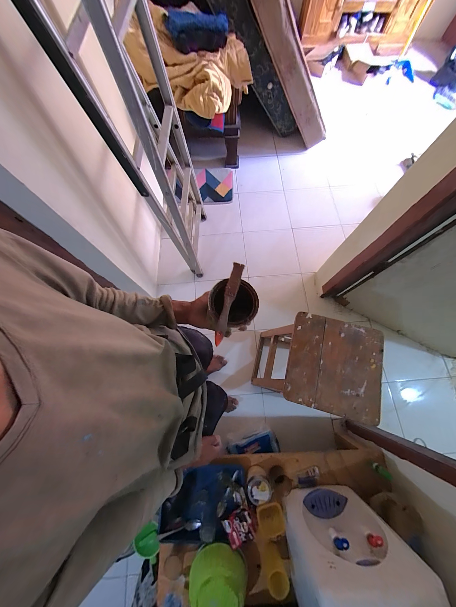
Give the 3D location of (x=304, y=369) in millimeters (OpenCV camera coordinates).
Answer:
(247, 212, 651)

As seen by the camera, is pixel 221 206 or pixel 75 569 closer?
pixel 75 569

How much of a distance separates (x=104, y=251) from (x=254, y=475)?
1119 mm

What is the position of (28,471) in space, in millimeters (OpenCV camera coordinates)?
(-143, 121, 146)

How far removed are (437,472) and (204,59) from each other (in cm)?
201.0

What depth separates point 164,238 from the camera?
5.186ft

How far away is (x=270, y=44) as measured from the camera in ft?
4.27

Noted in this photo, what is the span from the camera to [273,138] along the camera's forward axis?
1824 millimetres

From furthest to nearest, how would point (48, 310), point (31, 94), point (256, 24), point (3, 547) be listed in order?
point (256, 24) → point (31, 94) → point (48, 310) → point (3, 547)

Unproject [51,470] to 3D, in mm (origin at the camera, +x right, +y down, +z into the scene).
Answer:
(-139, 131, 159)

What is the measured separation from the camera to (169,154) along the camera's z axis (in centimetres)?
114.4

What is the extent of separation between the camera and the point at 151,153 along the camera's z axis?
72.3cm

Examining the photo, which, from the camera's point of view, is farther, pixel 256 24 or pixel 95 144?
pixel 256 24

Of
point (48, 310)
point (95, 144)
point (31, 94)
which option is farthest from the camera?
point (95, 144)

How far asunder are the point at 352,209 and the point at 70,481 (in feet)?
6.68

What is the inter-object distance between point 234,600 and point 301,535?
30.1cm

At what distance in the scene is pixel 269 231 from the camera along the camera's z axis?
62.29 inches

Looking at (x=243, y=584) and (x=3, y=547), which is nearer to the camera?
(x=3, y=547)

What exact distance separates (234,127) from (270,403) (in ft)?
6.35

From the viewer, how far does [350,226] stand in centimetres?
160.2

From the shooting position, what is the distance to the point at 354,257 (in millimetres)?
1045

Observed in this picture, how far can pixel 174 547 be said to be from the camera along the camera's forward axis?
0.77 meters

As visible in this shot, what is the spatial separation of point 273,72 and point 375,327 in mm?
1798
